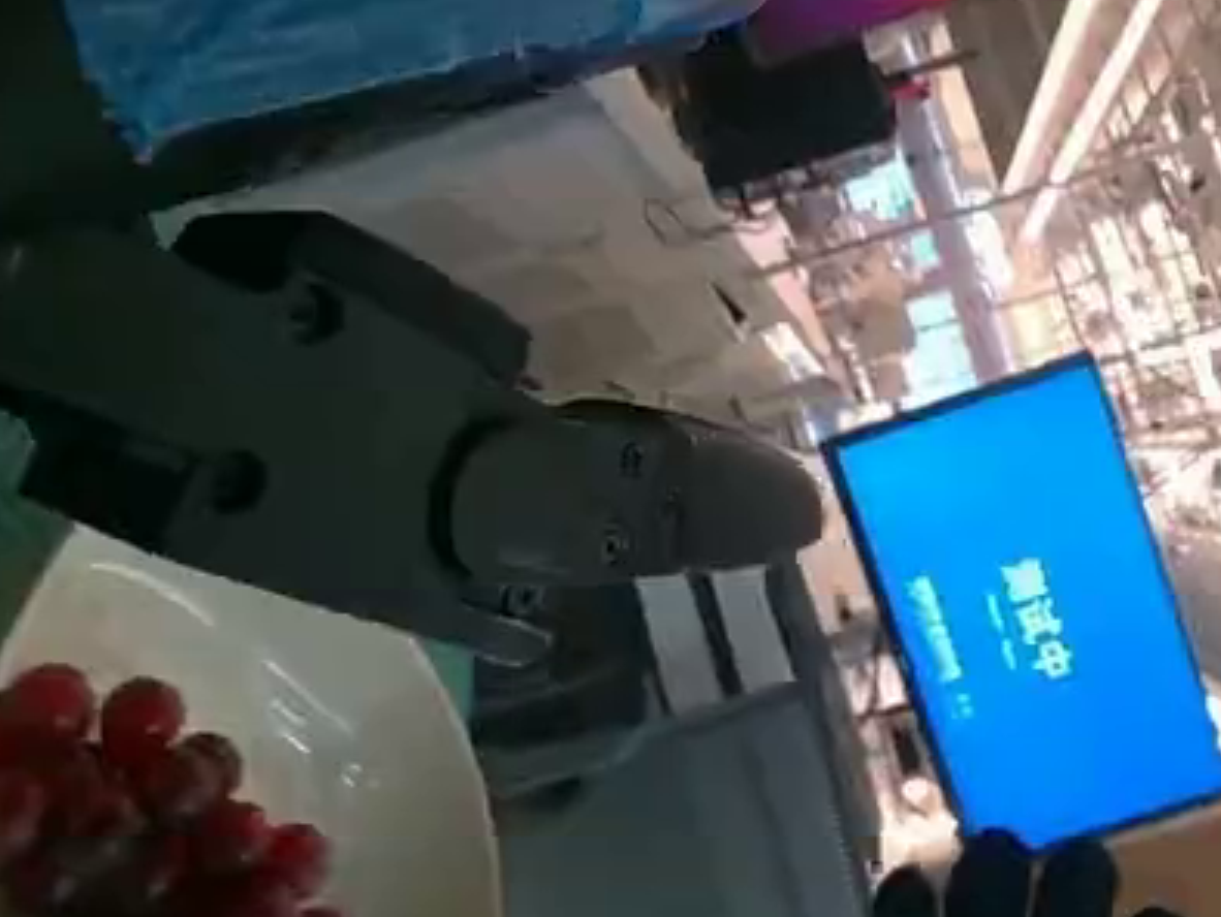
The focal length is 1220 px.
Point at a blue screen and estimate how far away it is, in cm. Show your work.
Location: (1027, 599)
Edge pixels: (900, 659), (1167, 570)
Apparent size = sqrt((1167 - 900)**2 + (659 - 570)**2) = 281 px
Physical size ~ 32.6 cm
Distance = focal length * physical size / apparent size = 1220 * 32.6 / 281 = 141.5 cm
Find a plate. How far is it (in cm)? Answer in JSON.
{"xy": [395, 757], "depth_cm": 40.9}
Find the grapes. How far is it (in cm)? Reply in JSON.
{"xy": [147, 816], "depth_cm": 25.8}
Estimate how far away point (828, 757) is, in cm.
122.2
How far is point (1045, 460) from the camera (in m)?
1.419
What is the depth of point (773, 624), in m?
1.358
